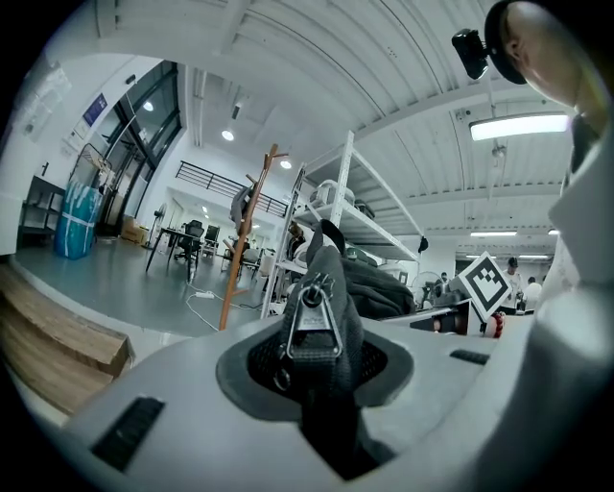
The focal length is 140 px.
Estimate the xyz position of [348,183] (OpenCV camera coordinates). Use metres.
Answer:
(0.365, -0.538, 1.235)

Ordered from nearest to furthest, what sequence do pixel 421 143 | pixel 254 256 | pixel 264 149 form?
pixel 421 143 → pixel 254 256 → pixel 264 149

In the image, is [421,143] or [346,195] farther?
[421,143]

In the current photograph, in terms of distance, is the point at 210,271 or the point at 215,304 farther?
the point at 210,271

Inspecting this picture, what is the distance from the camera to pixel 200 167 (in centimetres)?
473.2

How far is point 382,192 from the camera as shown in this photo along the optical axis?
122.1 cm

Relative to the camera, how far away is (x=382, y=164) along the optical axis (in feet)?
6.707

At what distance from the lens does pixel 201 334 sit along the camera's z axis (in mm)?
866

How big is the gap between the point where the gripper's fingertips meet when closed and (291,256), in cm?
208.8

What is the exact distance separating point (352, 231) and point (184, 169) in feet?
22.726

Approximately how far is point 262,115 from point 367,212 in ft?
16.664

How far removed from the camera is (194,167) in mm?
4628

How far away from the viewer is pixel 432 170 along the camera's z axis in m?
1.756

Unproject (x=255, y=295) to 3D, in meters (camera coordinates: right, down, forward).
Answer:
(-0.955, 0.965, 2.441)

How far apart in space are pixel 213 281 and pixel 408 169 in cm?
398.7

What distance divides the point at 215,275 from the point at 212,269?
22.54 inches

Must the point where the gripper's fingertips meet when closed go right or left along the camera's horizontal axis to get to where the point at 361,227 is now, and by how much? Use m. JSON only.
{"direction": "right", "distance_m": 0.405}

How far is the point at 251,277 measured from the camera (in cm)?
373.8

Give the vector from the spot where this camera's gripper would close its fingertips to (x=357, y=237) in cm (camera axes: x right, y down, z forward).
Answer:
(49.8, -9.8, 134.2)

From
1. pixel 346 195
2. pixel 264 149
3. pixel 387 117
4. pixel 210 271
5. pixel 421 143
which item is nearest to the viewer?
pixel 346 195

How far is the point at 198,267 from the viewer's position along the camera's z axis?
3.025 metres

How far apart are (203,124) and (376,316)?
23.292ft

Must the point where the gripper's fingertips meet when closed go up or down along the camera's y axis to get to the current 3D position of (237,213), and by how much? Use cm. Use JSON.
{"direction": "up", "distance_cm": 19.1}

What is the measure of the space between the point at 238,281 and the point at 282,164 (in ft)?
17.814

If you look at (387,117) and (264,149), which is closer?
(387,117)

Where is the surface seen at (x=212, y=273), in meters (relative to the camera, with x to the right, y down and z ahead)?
(-2.250, 0.733, 2.991)

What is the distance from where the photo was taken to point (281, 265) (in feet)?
3.593
